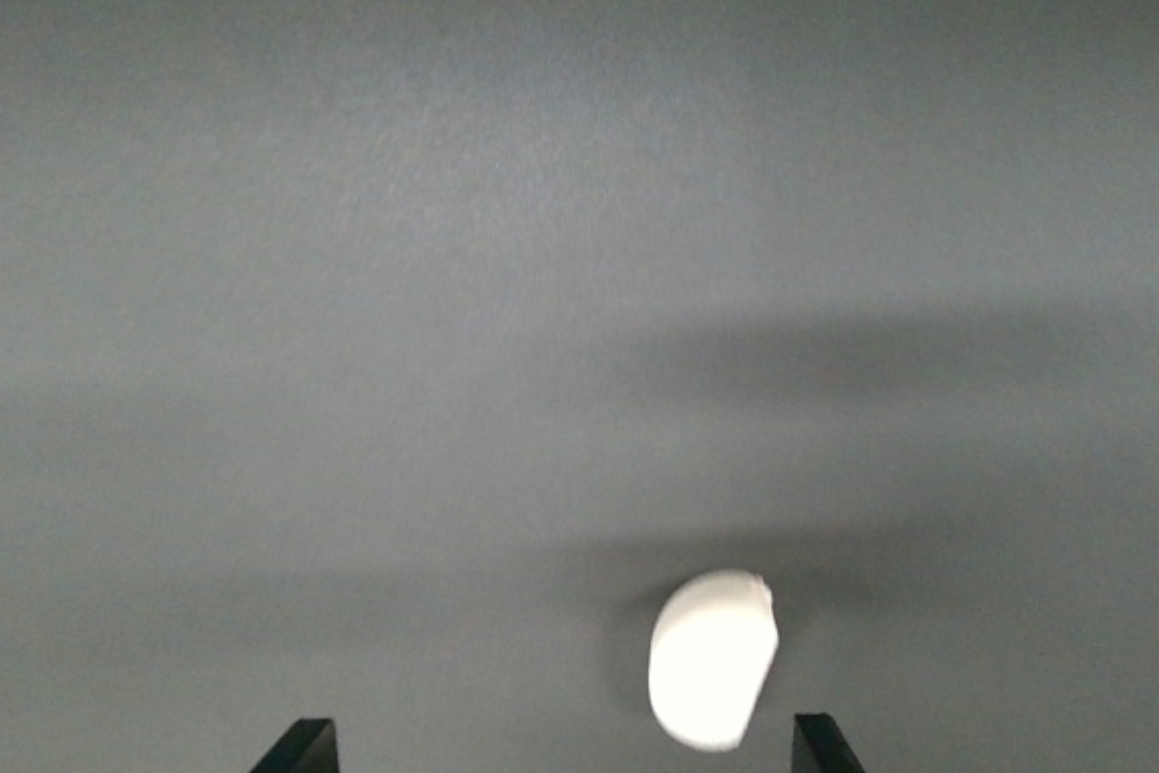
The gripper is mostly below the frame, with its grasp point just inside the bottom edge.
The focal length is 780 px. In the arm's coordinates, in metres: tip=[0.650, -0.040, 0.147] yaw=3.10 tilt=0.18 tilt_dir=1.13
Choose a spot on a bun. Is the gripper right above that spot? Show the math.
Bun: at (712, 659)
Going straight down, the gripper lands at: (618, 530)
Gap right in the image ~ 0.037 m
Gap up in the image ~ -0.040 m
Image right, in the arm's axes = (cos(yaw), sin(yaw)) = (cos(3.10), sin(3.10)) = (-0.999, 0.042)
Image up, in the arm's axes = (-sin(yaw), cos(yaw)) = (-0.042, -0.999)
Move = gap right * image right + gap up * image up = 0.037 * (-0.999, 0.042) + (-0.040) * (-0.042, -0.999) = (-0.035, 0.042) m
Goal = tip + move = (0.650, -0.040) + (-0.035, 0.042) = (0.615, 0.002) m
Length of the move = sqrt((-0.035)**2 + 0.042**2) = 0.055 m
Lined up (within 0.02 m)? 0.055 >= 0.02, so no
